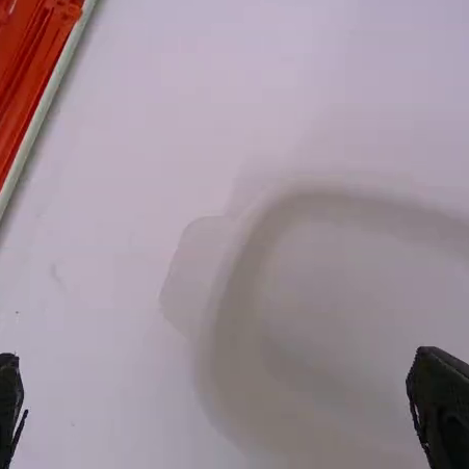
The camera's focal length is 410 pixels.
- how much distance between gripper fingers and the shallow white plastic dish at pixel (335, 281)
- 15.1 cm.
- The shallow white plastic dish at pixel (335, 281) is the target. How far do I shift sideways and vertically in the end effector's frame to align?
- Right 6.6 cm, then down 5.7 cm.
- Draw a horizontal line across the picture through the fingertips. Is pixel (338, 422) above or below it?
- Below.
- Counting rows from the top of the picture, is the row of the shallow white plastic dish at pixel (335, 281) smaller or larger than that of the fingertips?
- Smaller.
